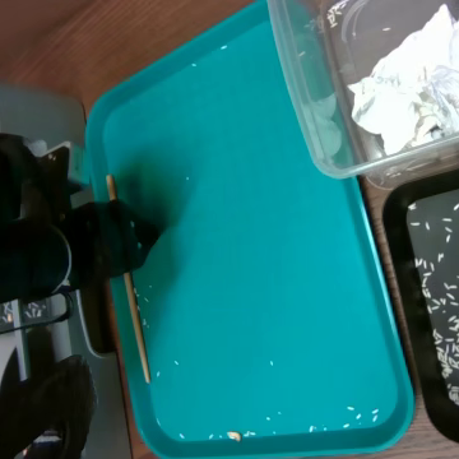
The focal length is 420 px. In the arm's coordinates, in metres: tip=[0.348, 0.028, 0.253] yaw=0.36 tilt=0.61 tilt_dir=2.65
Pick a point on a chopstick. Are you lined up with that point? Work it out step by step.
Chopstick: pixel (110, 179)
Where the gripper would land if it went straight down: (426, 279)
Error right in the picture ≈ -0.352 m
Error up in the picture ≈ 0.099 m
Picture right, in the arm's axes = (cos(yaw), sin(yaw)) = (cos(0.36), sin(0.36)) = (0.936, 0.352)
Picture up, in the arm's axes = (-sin(yaw), cos(yaw)) = (-0.352, 0.936)
Move = error right × picture right + error up × picture up = -0.352 × (0.936, 0.352) + 0.099 × (-0.352, 0.936) = (-0.364, -0.031) m
Goal = tip + move = (0.348, 0.028) + (-0.364, -0.031) = (-0.016, -0.003) m
Distance to move = √((-0.364)² + (-0.031)²) = 0.365 m
Lined up (within 0.02 m)? 0.365 ≥ 0.02, so no
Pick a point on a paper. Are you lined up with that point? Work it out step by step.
Paper: pixel (427, 94)
Where the gripper would land if it went straight down: (426, 279)
Error right in the picture ≈ 0.006 m
Error up in the picture ≈ 0.135 m
Picture right, in the arm's axes = (cos(yaw), sin(yaw)) = (cos(0.36), sin(0.36)) = (0.936, 0.352)
Picture up, in the arm's axes = (-sin(yaw), cos(yaw)) = (-0.352, 0.936)
Move = error right × picture right + error up × picture up = 0.006 × (0.936, 0.352) + 0.135 × (-0.352, 0.936) = (-0.042, 0.128) m
Goal = tip + move = (0.348, 0.028) + (-0.042, 0.128) = (0.306, 0.156) m
Distance to move = √((-0.042)² + 0.128²) = 0.135 m
Lined up (within 0.02 m)? 0.135 ≥ 0.02, so no
